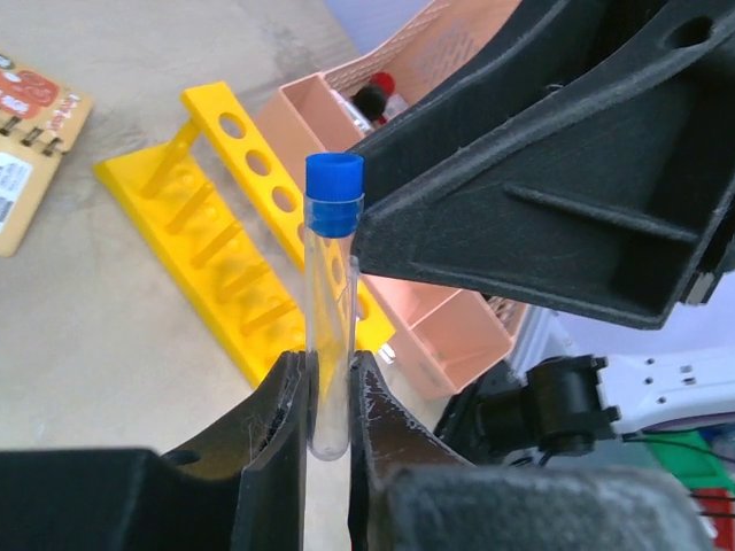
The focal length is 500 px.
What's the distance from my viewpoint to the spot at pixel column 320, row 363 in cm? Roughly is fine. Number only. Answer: 12
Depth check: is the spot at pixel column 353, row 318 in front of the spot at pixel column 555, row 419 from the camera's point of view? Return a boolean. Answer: true
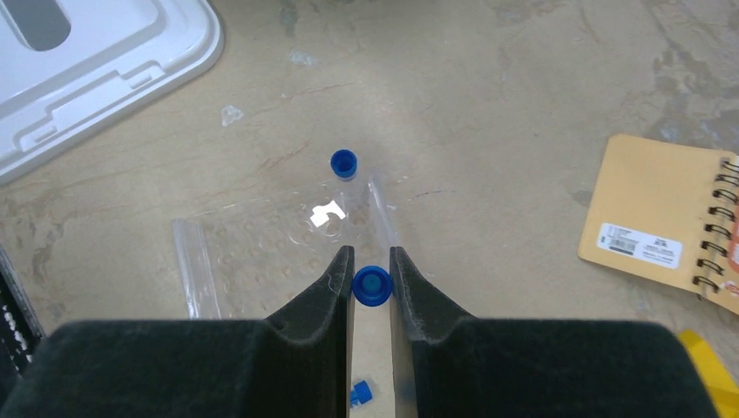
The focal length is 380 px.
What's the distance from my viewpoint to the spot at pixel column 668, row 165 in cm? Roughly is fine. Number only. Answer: 27
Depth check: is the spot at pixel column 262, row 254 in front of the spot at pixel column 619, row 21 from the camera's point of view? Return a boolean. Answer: true
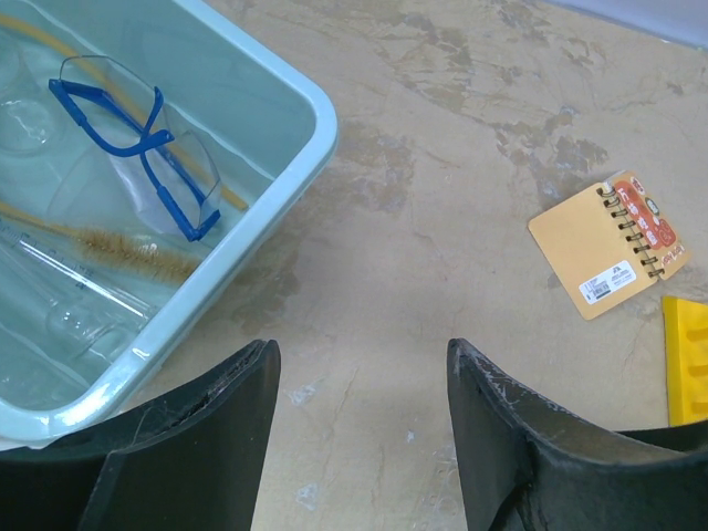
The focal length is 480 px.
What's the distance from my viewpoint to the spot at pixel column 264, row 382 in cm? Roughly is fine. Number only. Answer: 13
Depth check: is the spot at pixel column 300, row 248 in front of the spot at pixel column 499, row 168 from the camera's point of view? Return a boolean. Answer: true
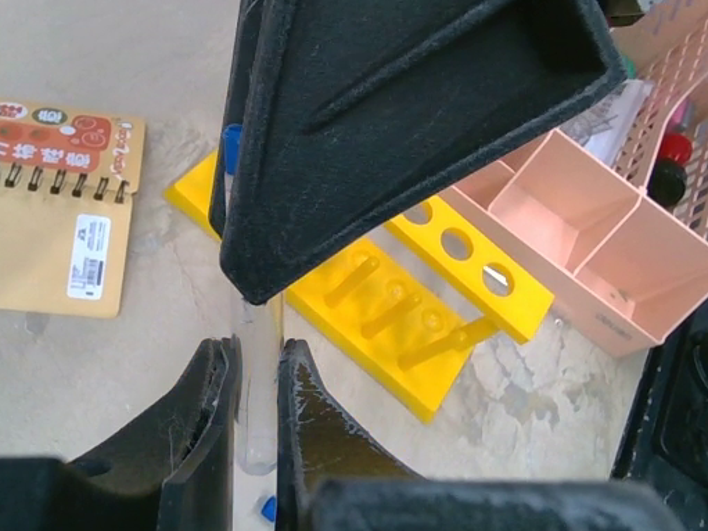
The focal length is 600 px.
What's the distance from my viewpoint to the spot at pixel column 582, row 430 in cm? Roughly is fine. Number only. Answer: 45
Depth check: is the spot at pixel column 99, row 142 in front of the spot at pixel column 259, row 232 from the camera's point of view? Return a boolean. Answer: false
